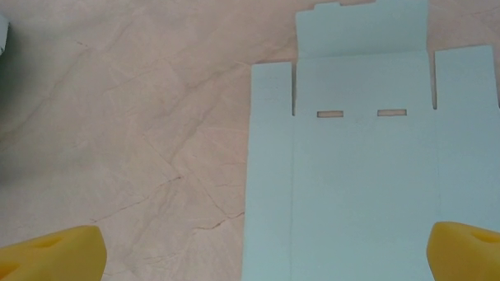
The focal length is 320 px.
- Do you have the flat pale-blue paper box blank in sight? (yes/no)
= yes
